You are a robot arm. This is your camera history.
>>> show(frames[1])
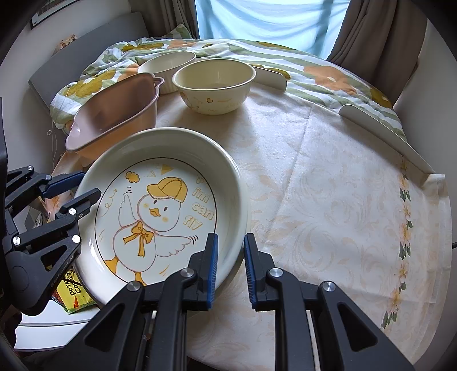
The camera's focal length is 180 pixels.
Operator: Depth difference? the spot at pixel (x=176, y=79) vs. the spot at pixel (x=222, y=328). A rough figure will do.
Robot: The spot at pixel (x=176, y=79) sits 74 mm further back.
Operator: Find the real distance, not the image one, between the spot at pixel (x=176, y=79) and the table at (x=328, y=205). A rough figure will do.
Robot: It's about 251 mm.
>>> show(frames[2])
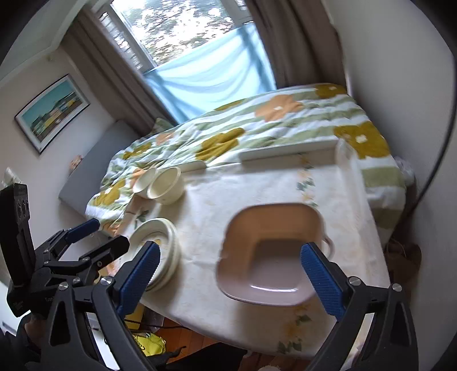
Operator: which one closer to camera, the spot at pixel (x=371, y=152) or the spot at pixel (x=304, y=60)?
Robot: The spot at pixel (x=371, y=152) is the nearer one.
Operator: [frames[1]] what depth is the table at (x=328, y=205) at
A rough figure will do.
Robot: Maybe 171 mm.
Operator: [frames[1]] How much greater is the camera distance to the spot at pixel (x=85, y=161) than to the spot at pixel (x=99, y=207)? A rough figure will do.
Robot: Depth difference is 55 mm.
